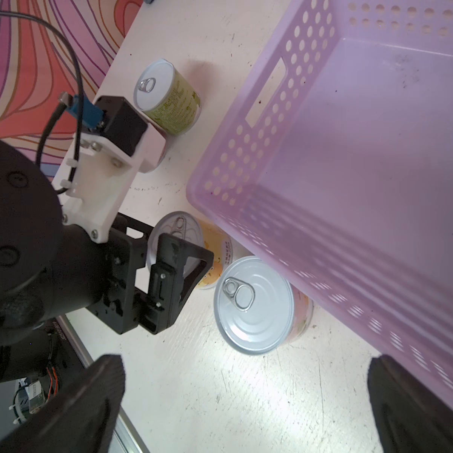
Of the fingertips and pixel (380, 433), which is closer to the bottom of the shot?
pixel (380, 433)

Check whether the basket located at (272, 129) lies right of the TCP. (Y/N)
Y

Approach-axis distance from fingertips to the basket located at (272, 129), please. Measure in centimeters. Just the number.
24.4

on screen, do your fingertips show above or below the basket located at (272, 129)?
below

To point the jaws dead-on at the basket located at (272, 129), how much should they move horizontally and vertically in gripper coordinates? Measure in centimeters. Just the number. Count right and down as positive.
[2.3, -5.0]

